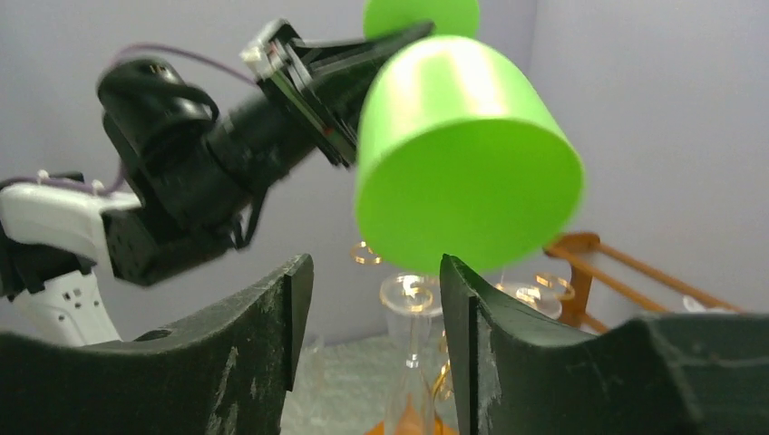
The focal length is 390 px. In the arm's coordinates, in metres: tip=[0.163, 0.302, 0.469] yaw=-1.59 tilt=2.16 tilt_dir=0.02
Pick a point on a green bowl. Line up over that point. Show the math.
Green bowl: pixel (466, 159)
Going straight down, the gripper lands at: (376, 264)
Gap right in the image ≈ 0.028 m
Gap up in the image ≈ -0.007 m (as if seen from straight overhead; perspective puts the point's pixel above the landing spot)
Image right, in the arm's axes = (cos(yaw), sin(yaw)) = (cos(-1.59), sin(-1.59)) = (-0.019, -1.000)
Image up, in the arm's axes = (-sin(yaw), cos(yaw)) = (1.000, -0.019)
Move = gap right × image right + gap up × image up = 0.028 × (-0.019, -1.000) + (-0.007) × (1.000, -0.019) = (-0.008, -0.028) m
New position = tip + move = (0.163, 0.302) + (-0.008, -0.028) = (0.155, 0.274) m
Distance to move = √((-0.008)² + (-0.028)²) = 0.029 m
Lined up already (within 0.02 m)? 0.029 ≥ 0.02, so no
